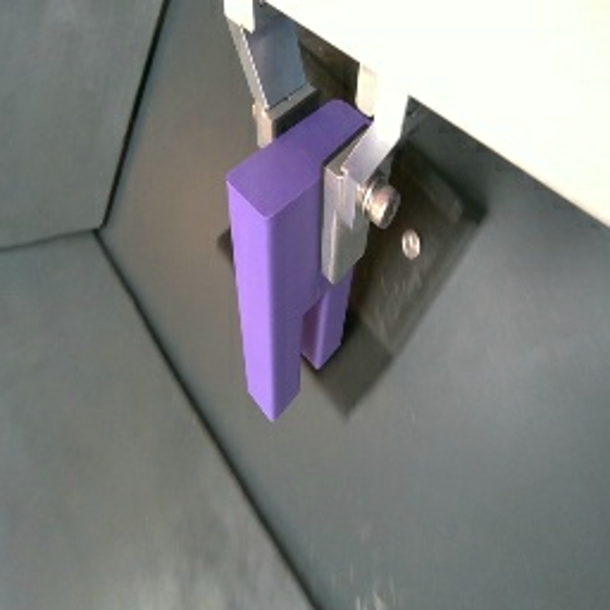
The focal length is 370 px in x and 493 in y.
Of the two, the spot at pixel (144, 589) and the spot at pixel (20, 163), the one nearest the camera is the spot at pixel (144, 589).
Straight-line distance, the spot at pixel (144, 589) to the spot at pixel (165, 137): 269 millimetres.
The distance between the lens and the spot at pixel (201, 399) is 321 millimetres.
The estimated depth of the spot at pixel (565, 442) from the camera is 179 millimetres.
Seen from the camera, the spot at pixel (165, 137) lies at a depth of 316 millimetres.
Looking through the camera, the spot at pixel (387, 315) is about 216 millimetres away.
The spot at pixel (384, 592) lies at roughly 241 millimetres from the camera.
